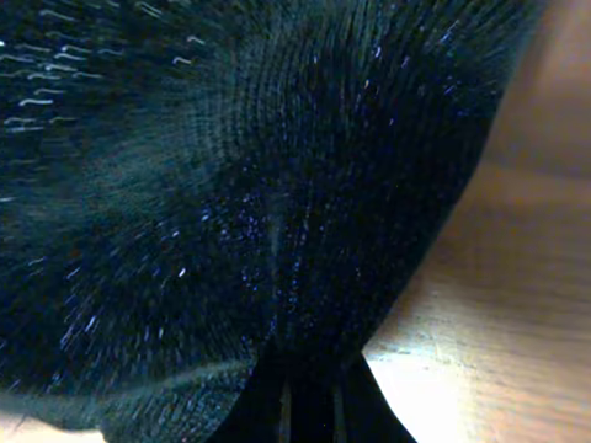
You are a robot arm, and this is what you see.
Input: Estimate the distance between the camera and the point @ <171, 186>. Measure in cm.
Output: 15.2 cm.
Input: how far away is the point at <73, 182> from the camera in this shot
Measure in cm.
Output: 16.2 cm.
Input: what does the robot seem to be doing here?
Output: handling a piece of fabric
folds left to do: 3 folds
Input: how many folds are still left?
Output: there are 3 folds left to do.
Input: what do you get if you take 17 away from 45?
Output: it's 28
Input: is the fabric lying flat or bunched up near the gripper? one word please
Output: bunched
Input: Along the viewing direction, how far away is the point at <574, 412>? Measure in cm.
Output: 11.2 cm.
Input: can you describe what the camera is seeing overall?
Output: a dark, bluish-black piece of fabric fills most of the view, with small shiny flecks across it. it gathers toward the dark gripper at the bottom edge. a blurry brown surface with a bright patch of light shows on the right.
